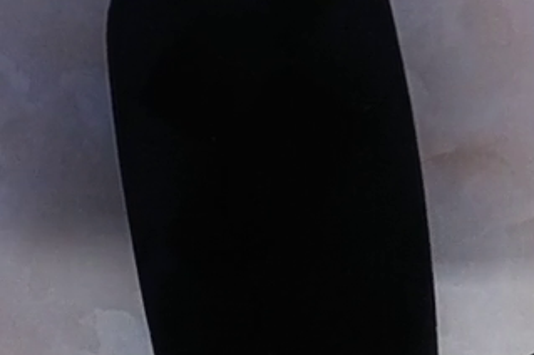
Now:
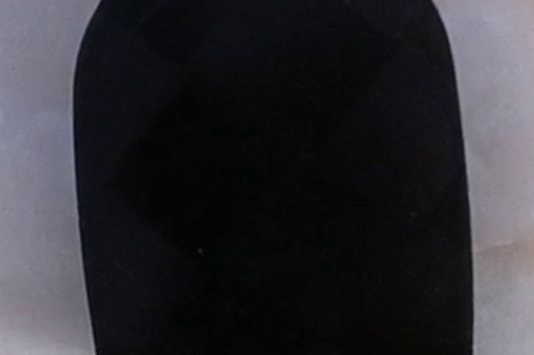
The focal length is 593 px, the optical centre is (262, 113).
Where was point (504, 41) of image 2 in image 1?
out of view
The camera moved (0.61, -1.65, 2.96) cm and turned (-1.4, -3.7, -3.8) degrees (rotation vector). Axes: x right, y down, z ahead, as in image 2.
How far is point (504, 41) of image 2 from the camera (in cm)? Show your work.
Match in image 1: out of view, so can't triangulate
Estimated depth: about 10.8 cm
